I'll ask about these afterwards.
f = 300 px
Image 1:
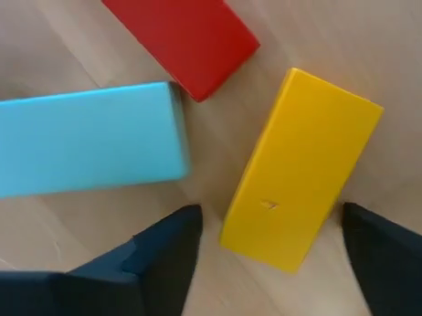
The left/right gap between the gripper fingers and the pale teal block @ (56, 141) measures 3 inches to the left.
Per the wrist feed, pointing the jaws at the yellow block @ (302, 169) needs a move up.
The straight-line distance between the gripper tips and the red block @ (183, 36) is 3 inches.
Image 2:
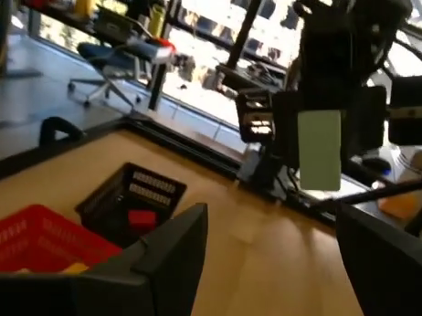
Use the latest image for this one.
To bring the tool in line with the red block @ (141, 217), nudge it left.
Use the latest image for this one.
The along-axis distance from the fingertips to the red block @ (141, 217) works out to 11 inches.
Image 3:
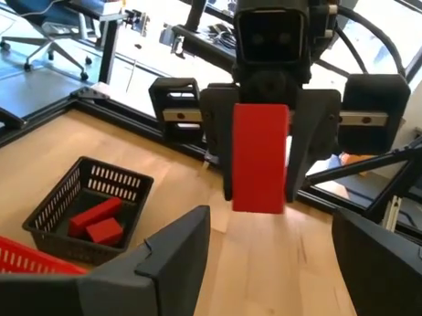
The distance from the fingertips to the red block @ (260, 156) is 3 inches.
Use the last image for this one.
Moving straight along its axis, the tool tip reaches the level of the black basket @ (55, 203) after 10 inches.
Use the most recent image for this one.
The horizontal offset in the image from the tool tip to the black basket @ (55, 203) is 10 inches to the left.
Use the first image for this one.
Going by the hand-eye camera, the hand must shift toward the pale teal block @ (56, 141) up.
